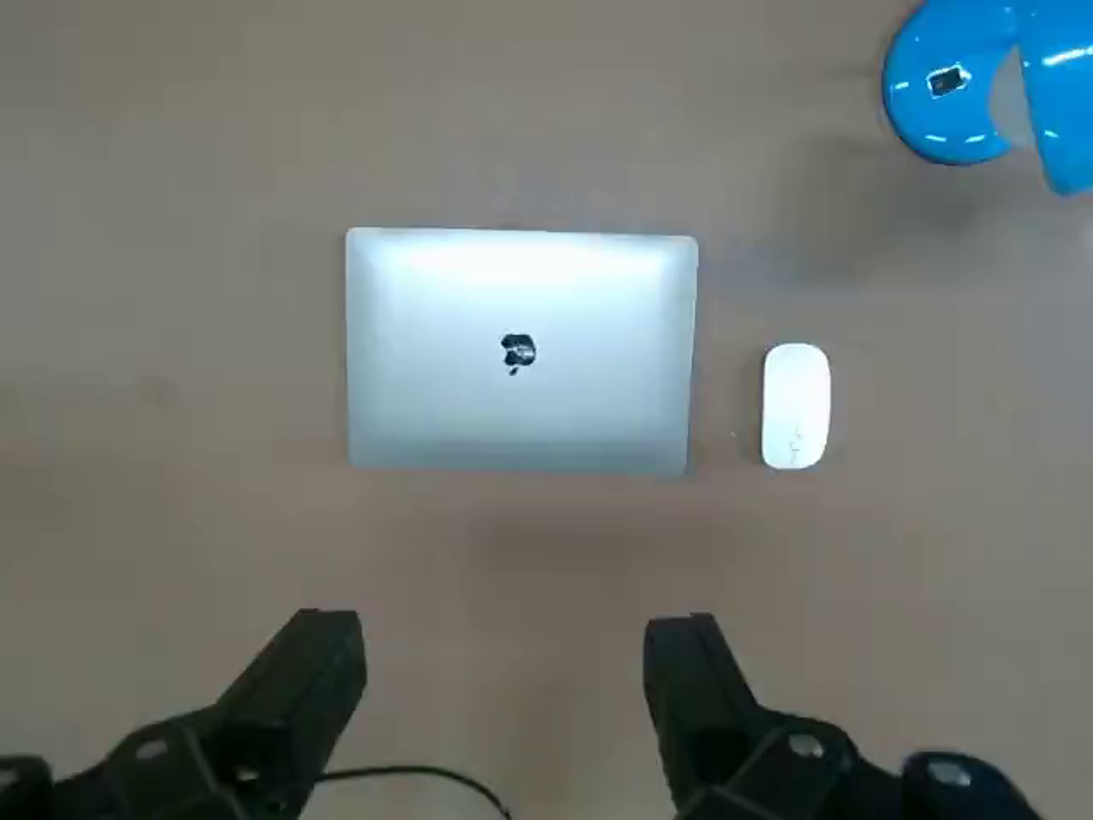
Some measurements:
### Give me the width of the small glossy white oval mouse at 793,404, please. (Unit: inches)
2.5in

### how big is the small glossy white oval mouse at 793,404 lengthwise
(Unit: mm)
110mm

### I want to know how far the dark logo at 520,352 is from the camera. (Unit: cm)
58.0cm

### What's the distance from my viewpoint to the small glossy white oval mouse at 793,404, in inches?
22.8in

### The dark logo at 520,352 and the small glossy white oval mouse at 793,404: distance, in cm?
24.4cm

